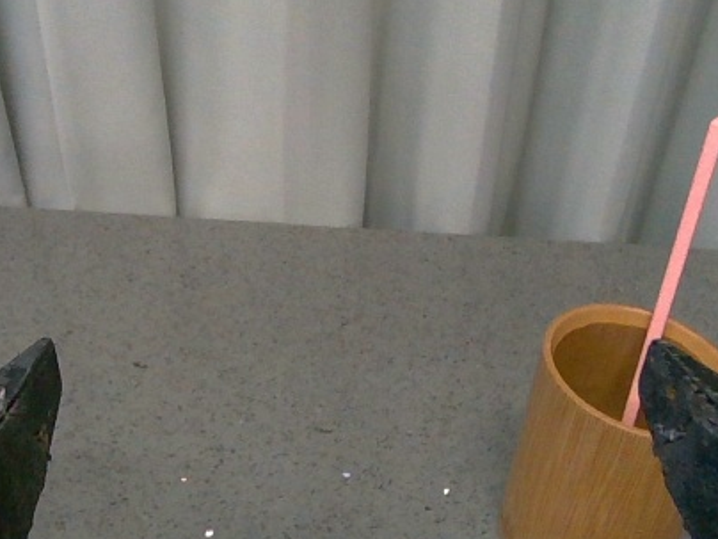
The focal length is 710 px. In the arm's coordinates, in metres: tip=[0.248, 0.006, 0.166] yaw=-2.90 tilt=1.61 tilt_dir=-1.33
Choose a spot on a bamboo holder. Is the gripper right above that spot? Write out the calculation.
Bamboo holder: pixel (590, 520)
Going straight down, the gripper lands: below the image
Error right in the image ≈ 0.122 m
Error up in the image ≈ 0.128 m
Image right, in the arm's axes = (cos(yaw), sin(yaw)) = (cos(-2.90), sin(-2.90)) = (-0.971, -0.239)
Image up, in the arm's axes = (-sin(yaw), cos(yaw)) = (0.239, -0.971)
Move = error right * image right + error up * image up = 0.122 * (-0.971, -0.239) + 0.128 * (0.239, -0.971) = (-0.088, -0.153) m
Goal = tip + move = (0.248, 0.006) + (-0.088, -0.153) = (0.160, -0.147) m
Distance to move = sqrt((-0.088)^2 + (-0.153)^2) = 0.177 m
Lined up (within 0.02 m)? 0.177 >= 0.02, so no
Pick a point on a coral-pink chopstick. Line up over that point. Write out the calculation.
Coral-pink chopstick: pixel (717, 128)
Going straight down, the gripper lands: below the image
Error right in the image ≈ 0.188 m
Error up in the image ≈ 0.218 m
Image right, in the arm's axes = (cos(yaw), sin(yaw)) = (cos(-2.90), sin(-2.90)) = (-0.971, -0.239)
Image up, in the arm's axes = (-sin(yaw), cos(yaw)) = (0.239, -0.971)
Move = error right * image right + error up * image up = 0.188 * (-0.971, -0.239) + 0.218 * (0.239, -0.971) = (-0.130, -0.257) m
Goal = tip + move = (0.248, 0.006) + (-0.130, -0.257) = (0.118, -0.251) m
Distance to move = sqrt((-0.130)^2 + (-0.257)^2) = 0.288 m
Lined up before moving (within 0.02 m)? 0.288 >= 0.02, so no
